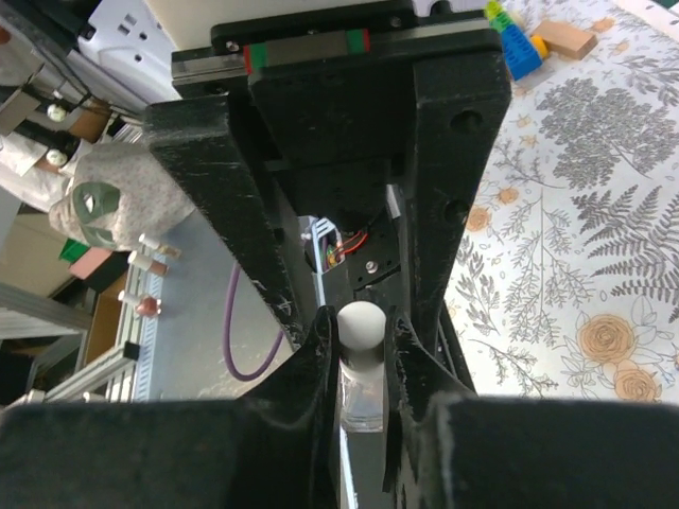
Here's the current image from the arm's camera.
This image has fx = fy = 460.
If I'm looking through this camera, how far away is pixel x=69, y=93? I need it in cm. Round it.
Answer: ~70 cm.
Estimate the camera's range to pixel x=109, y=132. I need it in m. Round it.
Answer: ~1.39 m.
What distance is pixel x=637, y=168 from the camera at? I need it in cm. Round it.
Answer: ~39 cm.
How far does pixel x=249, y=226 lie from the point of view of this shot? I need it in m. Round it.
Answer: ~0.13 m.
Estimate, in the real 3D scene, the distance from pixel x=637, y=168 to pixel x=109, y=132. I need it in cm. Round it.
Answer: ~140 cm.
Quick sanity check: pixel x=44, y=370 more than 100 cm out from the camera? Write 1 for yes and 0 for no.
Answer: 1
